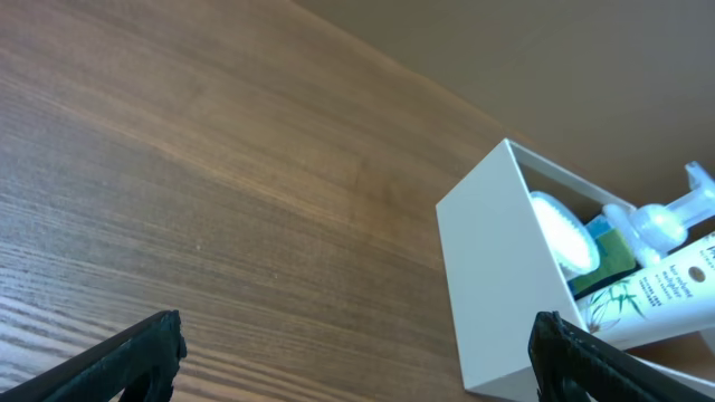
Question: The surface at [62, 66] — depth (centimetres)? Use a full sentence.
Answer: In camera coordinates, the surface at [62, 66] has a depth of 26.6 cm.

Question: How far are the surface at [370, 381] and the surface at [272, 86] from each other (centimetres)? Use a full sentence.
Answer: In the real scene, the surface at [370, 381] and the surface at [272, 86] are separated by 29.5 cm, point to point.

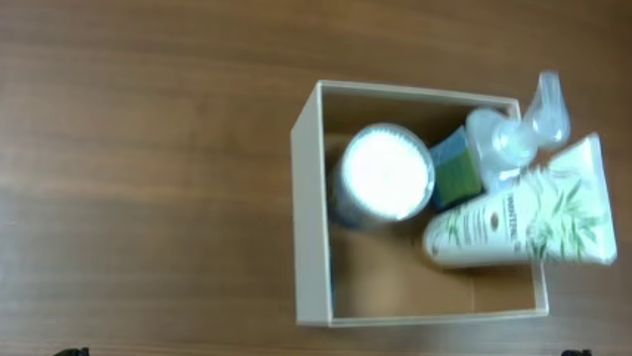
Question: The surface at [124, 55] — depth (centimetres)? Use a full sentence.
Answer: In camera coordinates, the surface at [124, 55] has a depth of 45.6 cm.

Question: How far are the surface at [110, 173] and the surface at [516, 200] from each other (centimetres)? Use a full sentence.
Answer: In the real scene, the surface at [110, 173] and the surface at [516, 200] are separated by 33.2 cm, point to point.

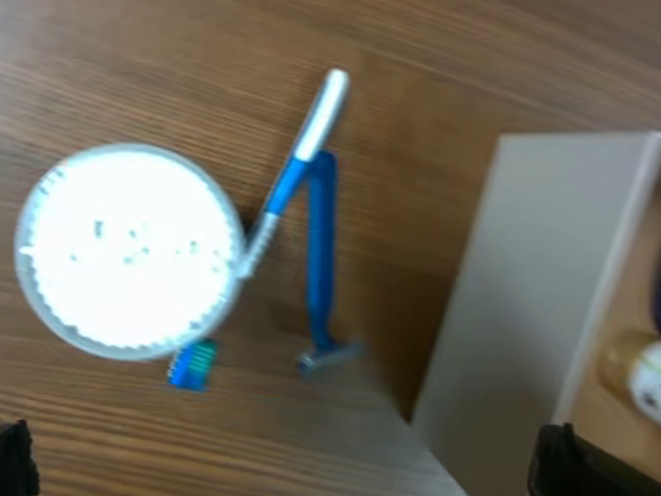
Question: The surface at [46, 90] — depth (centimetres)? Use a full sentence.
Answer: In camera coordinates, the surface at [46, 90] has a depth of 24.8 cm.

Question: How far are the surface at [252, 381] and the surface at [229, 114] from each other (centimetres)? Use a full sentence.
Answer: In the real scene, the surface at [252, 381] and the surface at [229, 114] are separated by 14.6 cm, point to point.

